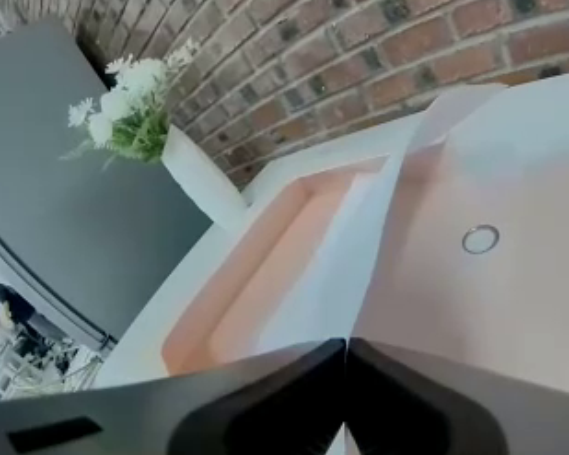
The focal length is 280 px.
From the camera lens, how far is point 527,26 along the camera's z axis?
228mm

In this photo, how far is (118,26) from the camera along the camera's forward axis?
64.1 cm

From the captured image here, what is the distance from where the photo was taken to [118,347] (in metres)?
0.47

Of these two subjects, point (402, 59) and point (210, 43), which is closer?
point (402, 59)

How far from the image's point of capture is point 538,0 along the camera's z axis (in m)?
0.20

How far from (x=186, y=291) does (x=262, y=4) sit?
505 mm

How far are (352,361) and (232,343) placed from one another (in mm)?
193

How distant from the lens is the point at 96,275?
721 mm

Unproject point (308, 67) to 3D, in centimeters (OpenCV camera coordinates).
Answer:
(3.4, -29.4, 46.9)

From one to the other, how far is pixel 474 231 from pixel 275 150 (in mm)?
561

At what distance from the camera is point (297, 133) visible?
1.984 feet

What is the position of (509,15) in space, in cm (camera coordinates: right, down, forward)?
(28.5, -28.7, 23.4)

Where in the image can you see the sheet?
(380, 227)

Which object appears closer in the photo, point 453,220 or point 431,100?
point 453,220

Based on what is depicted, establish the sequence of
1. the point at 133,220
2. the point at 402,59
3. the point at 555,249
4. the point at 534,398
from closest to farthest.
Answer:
the point at 534,398 < the point at 555,249 < the point at 402,59 < the point at 133,220

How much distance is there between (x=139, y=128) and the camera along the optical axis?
14.95 inches

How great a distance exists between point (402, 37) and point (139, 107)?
39.9cm

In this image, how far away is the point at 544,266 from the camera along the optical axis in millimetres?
128
